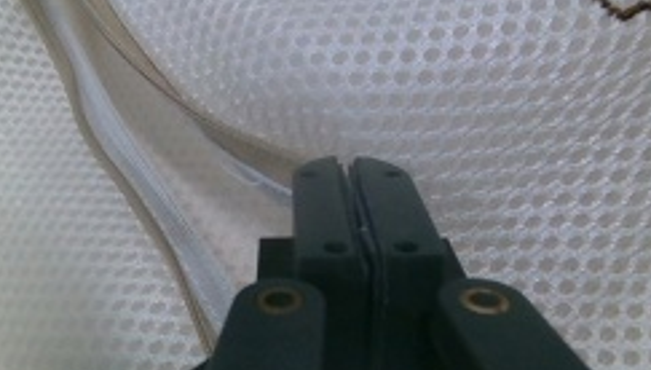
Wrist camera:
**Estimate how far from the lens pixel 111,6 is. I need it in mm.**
143 millimeters.

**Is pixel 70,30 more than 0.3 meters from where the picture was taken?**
No.

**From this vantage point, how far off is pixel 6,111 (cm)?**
15.2 centimeters.

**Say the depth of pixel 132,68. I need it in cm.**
14.2 centimeters.

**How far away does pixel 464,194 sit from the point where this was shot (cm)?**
9.9 centimeters.

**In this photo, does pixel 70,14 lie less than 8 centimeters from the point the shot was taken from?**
No.

